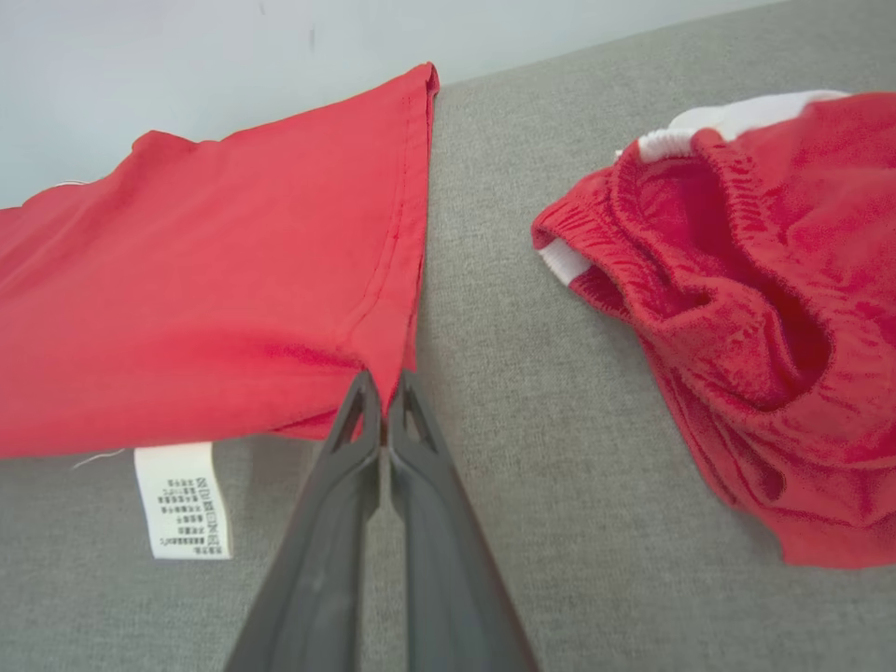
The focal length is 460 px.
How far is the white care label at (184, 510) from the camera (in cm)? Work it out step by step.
Real size ≈ 3.0 cm
Endpoints: (171, 446), (194, 559)
Size in the image = √((194 - 171)² + (559 - 446)²) = 115 px
Distance from the camera = focal length × real size / size in the image = 460 × 3.0 / 115 = 12.0 cm
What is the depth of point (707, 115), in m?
0.159
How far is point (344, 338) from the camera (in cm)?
16.0
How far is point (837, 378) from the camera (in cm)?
9.6
